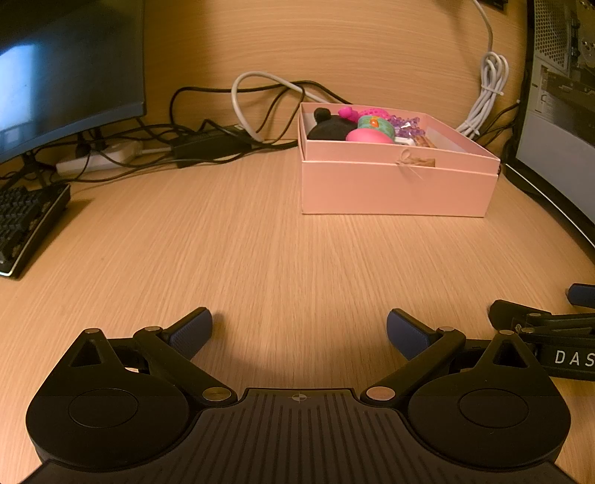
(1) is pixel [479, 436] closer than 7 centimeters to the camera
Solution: yes
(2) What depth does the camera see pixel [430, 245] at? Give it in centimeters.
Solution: 22.3 centimeters
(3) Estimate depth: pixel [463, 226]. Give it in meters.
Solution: 0.246 meters
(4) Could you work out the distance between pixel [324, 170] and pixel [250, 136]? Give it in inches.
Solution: 7.7 inches
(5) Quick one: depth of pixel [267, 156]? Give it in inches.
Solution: 14.8 inches
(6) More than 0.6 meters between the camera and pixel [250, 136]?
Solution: no
